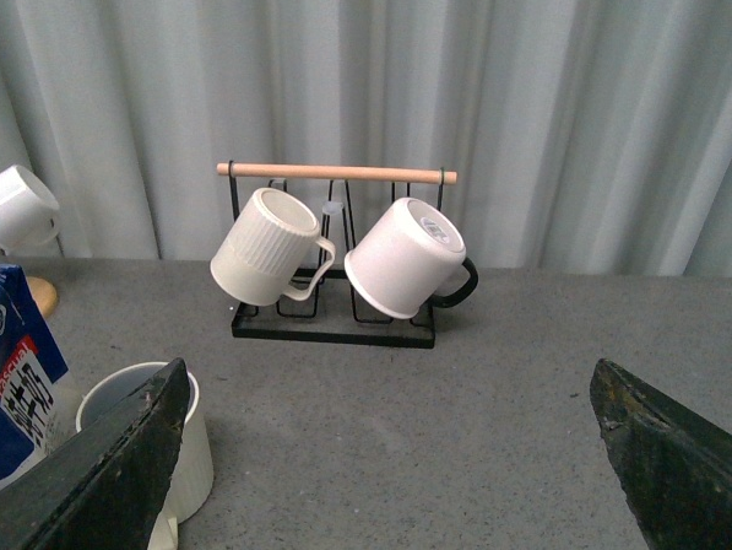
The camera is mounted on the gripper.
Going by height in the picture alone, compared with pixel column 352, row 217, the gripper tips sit lower.
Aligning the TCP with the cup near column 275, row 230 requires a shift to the left.
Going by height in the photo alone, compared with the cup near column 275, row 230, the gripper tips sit lower.
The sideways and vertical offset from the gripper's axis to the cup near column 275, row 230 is 7.0 centimetres to the left and 13.4 centimetres down.
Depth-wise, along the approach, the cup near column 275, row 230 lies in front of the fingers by 33.4 centimetres.
